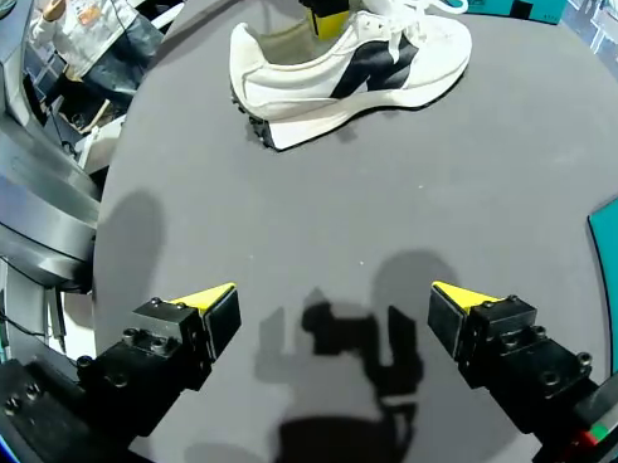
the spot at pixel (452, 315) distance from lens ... 3.4 in
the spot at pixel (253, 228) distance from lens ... 9.8 in
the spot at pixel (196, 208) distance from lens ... 10.6 in
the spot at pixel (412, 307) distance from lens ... 7.9 in
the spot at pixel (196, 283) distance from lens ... 9.6 in
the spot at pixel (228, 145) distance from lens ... 11.3 in
